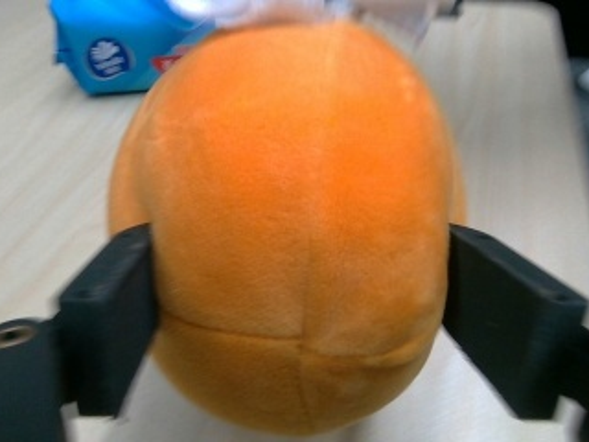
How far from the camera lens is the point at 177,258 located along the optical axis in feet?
0.256

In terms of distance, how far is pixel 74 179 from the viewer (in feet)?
0.782

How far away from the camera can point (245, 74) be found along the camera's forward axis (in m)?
0.081

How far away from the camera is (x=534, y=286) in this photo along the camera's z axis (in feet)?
0.223

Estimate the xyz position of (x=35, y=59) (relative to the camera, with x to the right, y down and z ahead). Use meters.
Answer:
(-0.236, -0.147, 0.345)

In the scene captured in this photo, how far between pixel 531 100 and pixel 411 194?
0.245 meters

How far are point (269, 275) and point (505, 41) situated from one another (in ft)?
1.108

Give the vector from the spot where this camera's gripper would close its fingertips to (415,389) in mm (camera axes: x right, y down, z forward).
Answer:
(45, 57, 42)

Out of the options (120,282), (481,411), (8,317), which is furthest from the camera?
(8,317)

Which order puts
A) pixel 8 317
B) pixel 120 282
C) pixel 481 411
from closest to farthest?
pixel 120 282 < pixel 481 411 < pixel 8 317

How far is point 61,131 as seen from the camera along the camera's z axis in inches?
10.70

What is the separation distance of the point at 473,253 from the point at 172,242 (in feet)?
0.197

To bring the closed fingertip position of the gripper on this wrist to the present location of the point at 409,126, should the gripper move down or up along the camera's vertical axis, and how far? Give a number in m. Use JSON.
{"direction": "up", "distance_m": 0.027}

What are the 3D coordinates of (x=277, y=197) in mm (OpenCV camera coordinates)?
(-3, -4, 74)

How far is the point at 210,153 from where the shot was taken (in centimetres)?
7.7

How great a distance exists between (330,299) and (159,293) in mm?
36

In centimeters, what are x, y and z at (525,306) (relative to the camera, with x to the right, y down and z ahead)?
(3.8, 1.4, 6.9)

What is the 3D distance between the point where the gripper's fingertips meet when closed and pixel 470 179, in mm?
151

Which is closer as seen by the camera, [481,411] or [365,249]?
[365,249]

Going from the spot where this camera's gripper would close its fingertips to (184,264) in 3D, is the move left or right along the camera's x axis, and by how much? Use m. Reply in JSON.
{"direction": "left", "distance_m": 0.022}

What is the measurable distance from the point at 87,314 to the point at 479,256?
7.1 cm

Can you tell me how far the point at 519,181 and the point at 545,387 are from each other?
0.182 meters

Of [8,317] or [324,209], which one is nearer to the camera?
[324,209]

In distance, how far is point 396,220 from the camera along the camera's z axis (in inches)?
3.08

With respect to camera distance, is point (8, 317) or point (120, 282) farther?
point (8, 317)

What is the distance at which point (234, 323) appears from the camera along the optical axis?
0.249 ft

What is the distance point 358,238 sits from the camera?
2.96 inches
